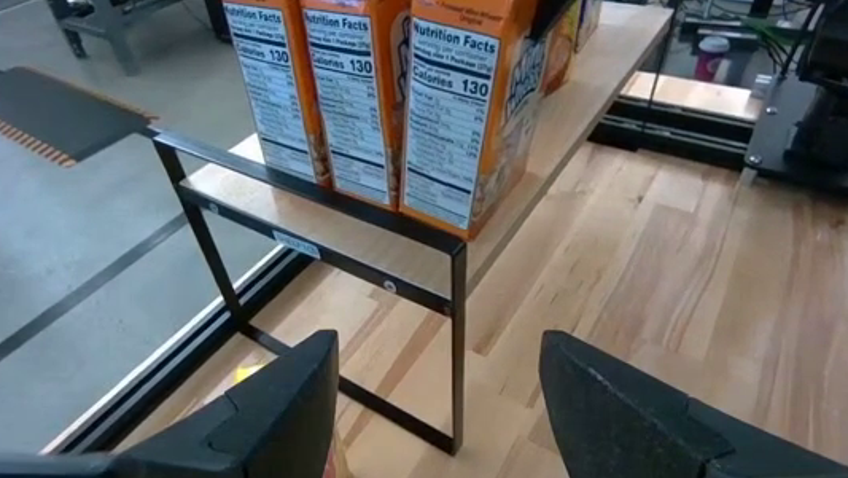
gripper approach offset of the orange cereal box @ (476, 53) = 11.2 centimetres
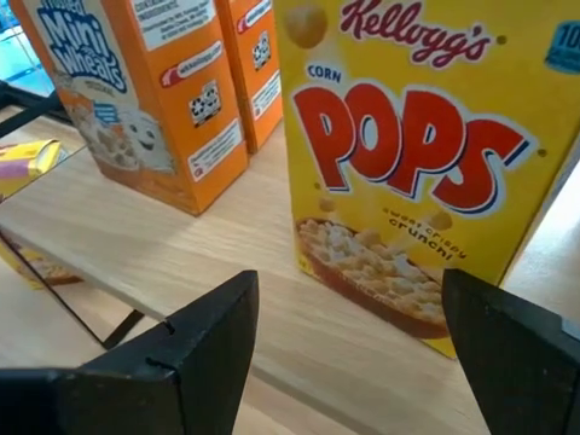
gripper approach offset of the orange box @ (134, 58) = 5.1 centimetres
